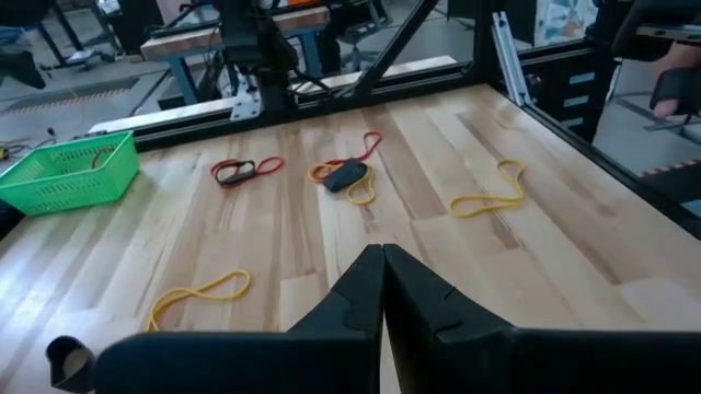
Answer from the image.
Depth estimate for the point at <382, 254>, please. (in cm) Use a full sentence.

Judging by eye, the point at <382, 254> is 9.6 cm from the camera.

Could you estimate how much farther point <484, 131> is from the camera than point <188, 350>, in cm? Use a full sentence.

The distance from the camera to point <484, 131> exceeds that to point <188, 350> by 44.9 cm.

Range to point <65, 50>, in cm? Use a full sentence.

The camera sees point <65, 50> at a depth of 481.1 cm.

